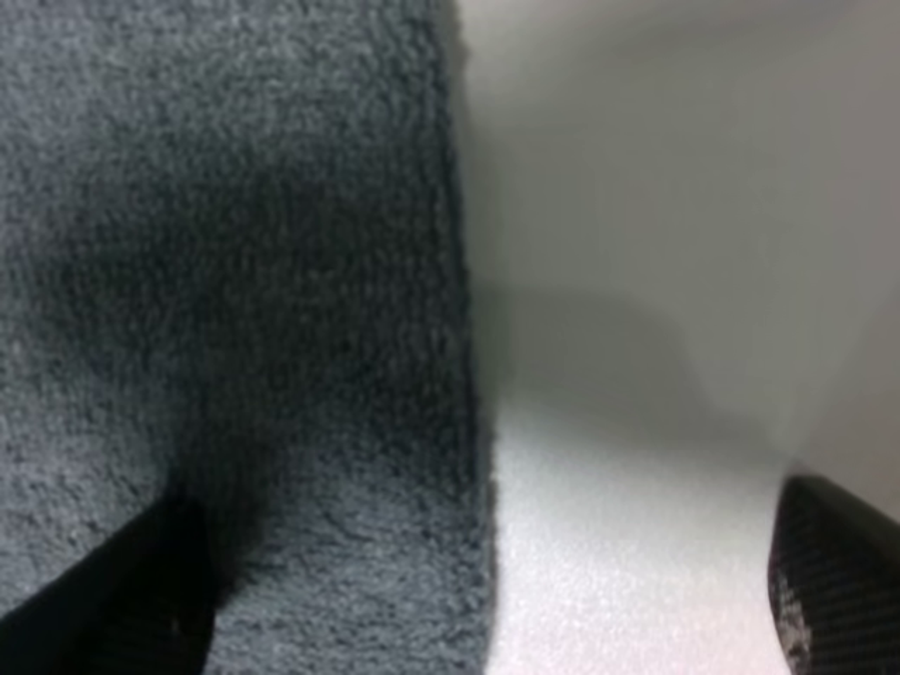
<question>In the wrist image, what vertical offset does the towel located at (239, 281) have from the end effector's pointing axis?</question>
<answer>1.7 inches up</answer>
<question>Is the towel located at (239, 281) to the gripper's left or to its right?</question>
<answer>Left</answer>
